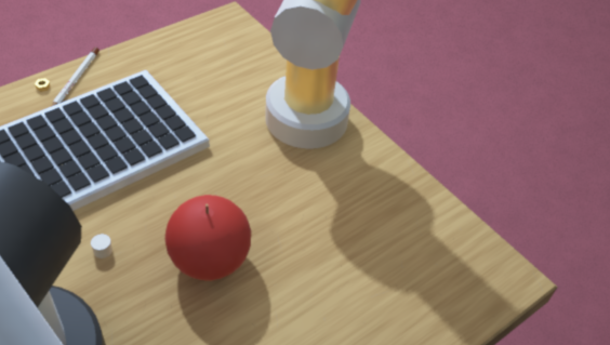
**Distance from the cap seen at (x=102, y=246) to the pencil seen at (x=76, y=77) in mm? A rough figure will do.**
roughly 240 millimeters

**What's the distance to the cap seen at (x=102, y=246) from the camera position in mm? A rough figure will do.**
roughly 594 millimeters

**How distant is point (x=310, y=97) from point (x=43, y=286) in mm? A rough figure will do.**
roughly 339 millimeters

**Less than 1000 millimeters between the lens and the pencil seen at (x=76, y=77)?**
yes

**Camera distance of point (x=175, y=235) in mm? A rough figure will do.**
roughly 555 millimeters

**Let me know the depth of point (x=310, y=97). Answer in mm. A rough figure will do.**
roughly 676 millimeters

